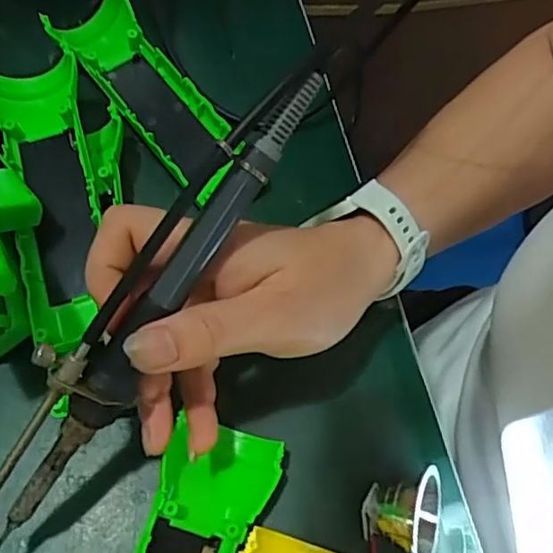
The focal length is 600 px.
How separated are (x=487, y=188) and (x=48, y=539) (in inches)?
10.56

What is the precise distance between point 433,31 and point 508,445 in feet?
2.055

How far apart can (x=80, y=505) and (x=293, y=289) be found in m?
0.146

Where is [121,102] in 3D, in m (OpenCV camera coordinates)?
(-0.087, -0.097, 0.336)

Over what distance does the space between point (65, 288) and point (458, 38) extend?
65.6 centimetres

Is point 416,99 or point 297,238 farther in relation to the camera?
point 416,99

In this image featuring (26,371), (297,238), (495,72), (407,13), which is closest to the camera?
(297,238)

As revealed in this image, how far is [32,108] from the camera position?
334mm

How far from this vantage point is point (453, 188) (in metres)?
0.308

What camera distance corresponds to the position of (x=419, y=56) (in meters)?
0.778

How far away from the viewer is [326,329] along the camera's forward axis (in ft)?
0.793

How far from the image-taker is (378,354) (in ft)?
1.015

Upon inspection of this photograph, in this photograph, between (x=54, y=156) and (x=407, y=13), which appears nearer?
(x=54, y=156)

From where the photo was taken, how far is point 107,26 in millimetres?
370

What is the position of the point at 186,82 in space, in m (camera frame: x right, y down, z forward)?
(-0.052, -0.112, 0.348)

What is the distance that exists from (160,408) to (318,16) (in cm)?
56.9

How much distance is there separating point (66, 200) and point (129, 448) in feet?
0.420

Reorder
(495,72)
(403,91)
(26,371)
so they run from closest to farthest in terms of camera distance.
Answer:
(26,371)
(495,72)
(403,91)

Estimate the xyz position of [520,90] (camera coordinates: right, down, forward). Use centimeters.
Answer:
(12.7, -9.7, 32.4)

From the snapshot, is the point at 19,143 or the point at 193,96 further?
the point at 193,96

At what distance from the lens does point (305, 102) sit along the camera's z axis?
0.686 ft

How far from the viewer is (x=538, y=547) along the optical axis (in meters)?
0.220

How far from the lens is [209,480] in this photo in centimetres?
27.3
